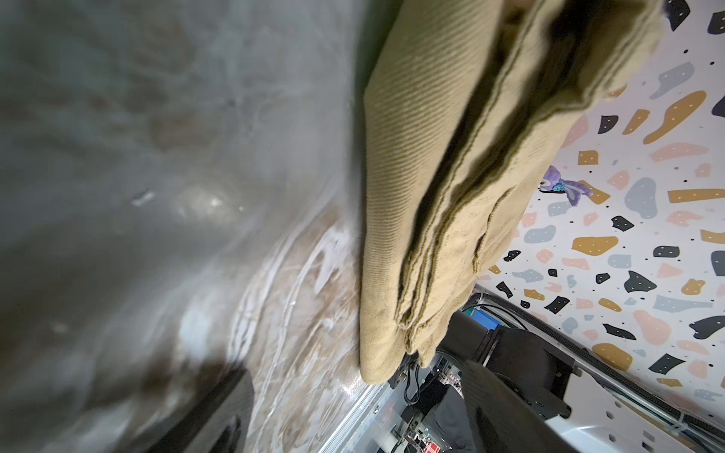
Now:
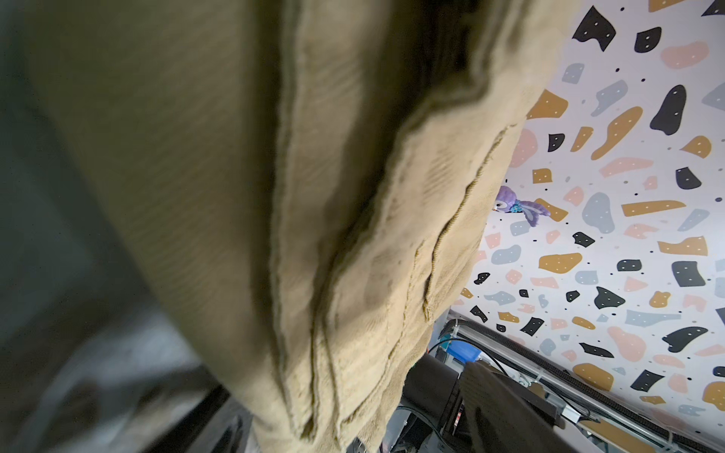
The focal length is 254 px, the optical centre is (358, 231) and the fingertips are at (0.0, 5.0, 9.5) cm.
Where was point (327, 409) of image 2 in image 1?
[418, 307]
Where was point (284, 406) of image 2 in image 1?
[400, 292]
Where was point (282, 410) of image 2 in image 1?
[394, 294]
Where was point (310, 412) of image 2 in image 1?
[410, 304]
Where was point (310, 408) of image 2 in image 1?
[411, 301]
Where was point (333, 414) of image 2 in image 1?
[419, 314]
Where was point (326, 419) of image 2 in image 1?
[416, 315]
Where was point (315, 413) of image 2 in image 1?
[413, 306]
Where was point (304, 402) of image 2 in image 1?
[410, 295]
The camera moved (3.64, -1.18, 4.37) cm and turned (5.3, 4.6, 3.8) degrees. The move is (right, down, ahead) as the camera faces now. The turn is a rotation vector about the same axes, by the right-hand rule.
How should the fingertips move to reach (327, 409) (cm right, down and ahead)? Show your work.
Same point in image 1: (418, 307)
Lens distortion: small
With the camera's turn undone = (418, 307) rotated by (-5.3, -4.6, -3.8) degrees = (404, 328)
Disparity in y = 328 - 409 = -81 px
Pixels from centre = 328 - 231 = 97 px
Depth = (focal length * move down - pixels from centre * move ahead) / disparity = (254 * (-1.18) - 97 * 4.37) / (-81) = (-299.72 - 423.89) / (-81) = -723.61 / (-81) = 8.9 cm
Right of the camera ≈ -1.1 cm
Down from the camera ≈ 5.9 cm
Offset = (right, down, depth) - fingertips = (-1.1, 5.9, 8.9) - (0.0, 5.0, 9.5) = (-1.1, 0.9, -0.6) cm
Between the fingers? yes
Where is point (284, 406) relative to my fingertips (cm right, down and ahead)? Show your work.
Same point in image 1: (400, 292)
Lens distortion: small
With the camera's turn undone = (400, 292) rotated by (-5.3, -4.6, -3.8) degrees = (385, 314)
Disparity in x = 385 - 284 = 101 px
Pixels from centre = 385 - 358 = 27 px
Depth = (focal length * move right - pixels from centre * move ahead) / disparity = (254 * 3.64 - 27 * 4.37) / 101 = (924.56 - 117.99) / 101 = 806.57 / 101 = 8.0 cm
Right of the camera ≈ -2.3 cm
Down from the camera ≈ 5.2 cm
Offset = (right, down, depth) - fingertips = (-2.3, 5.2, 8.0) - (0.0, 5.0, 9.5) = (-2.3, 0.2, -1.5) cm
Between the fingers? maybe
